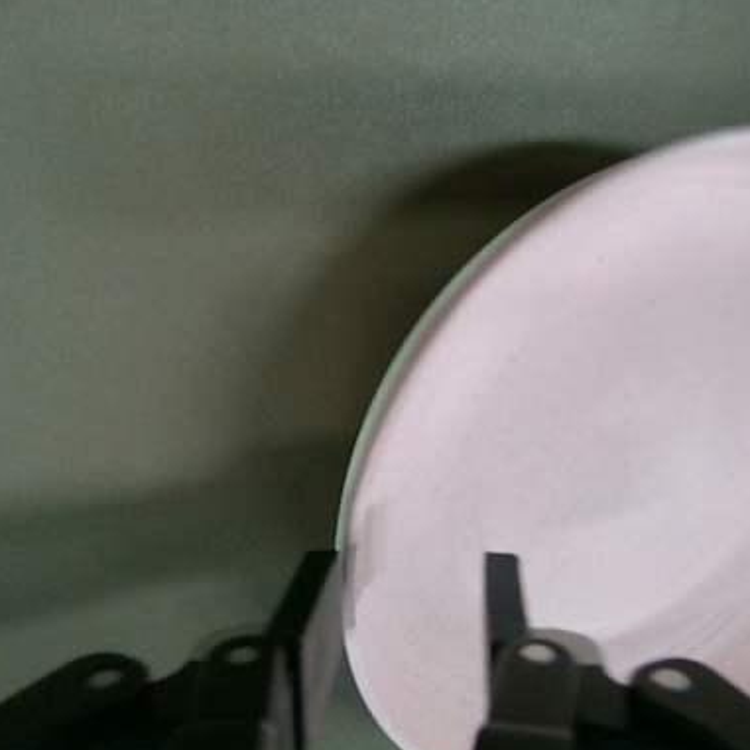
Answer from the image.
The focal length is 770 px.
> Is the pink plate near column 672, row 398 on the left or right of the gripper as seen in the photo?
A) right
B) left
A)
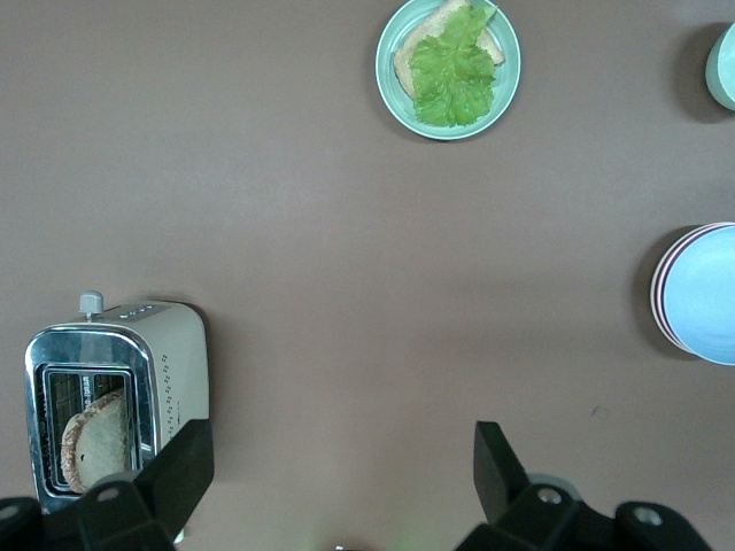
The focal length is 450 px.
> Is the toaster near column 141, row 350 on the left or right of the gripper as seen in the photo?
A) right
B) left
B)
